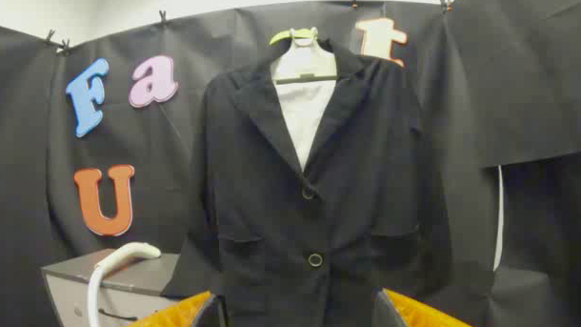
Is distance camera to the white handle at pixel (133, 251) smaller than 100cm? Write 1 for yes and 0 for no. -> 1
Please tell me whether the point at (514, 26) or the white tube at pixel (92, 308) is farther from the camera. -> the point at (514, 26)
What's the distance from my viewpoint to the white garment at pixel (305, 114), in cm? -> 55.9cm
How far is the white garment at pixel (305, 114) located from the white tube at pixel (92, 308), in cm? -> 66.3cm
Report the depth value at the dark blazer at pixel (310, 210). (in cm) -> 50.0cm
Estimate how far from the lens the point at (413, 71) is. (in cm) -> 104.1cm
